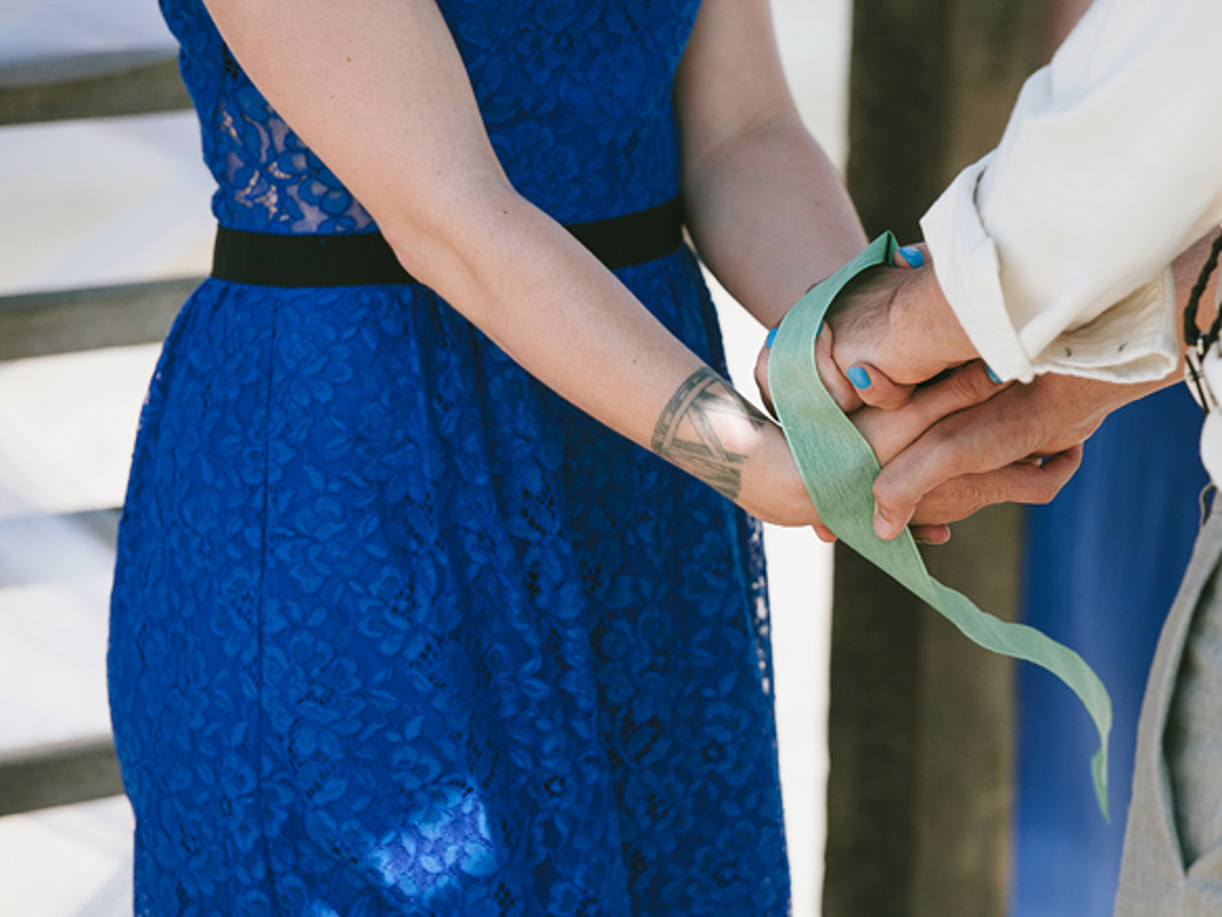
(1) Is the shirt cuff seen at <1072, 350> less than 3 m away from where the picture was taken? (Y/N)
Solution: Y
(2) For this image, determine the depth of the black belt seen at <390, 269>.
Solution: approx. 1.34 m
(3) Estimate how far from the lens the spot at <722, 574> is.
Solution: approx. 1.48 m
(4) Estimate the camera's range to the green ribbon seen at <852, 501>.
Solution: approx. 1.38 m
